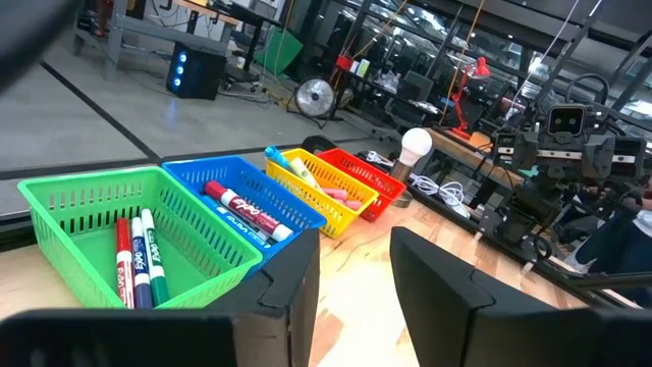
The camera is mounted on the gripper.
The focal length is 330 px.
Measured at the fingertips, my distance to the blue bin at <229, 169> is 33 cm.
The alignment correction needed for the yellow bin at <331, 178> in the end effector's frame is 1 cm left and 12 cm down.
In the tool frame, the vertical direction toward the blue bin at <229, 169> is down.
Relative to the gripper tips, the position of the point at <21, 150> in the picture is higher.
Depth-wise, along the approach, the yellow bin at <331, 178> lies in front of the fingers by 41 cm.
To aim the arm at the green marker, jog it 15 cm left and 10 cm down.
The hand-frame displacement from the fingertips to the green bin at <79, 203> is 22 cm left, 5 cm down and 16 cm forward.
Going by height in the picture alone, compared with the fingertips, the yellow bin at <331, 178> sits higher.
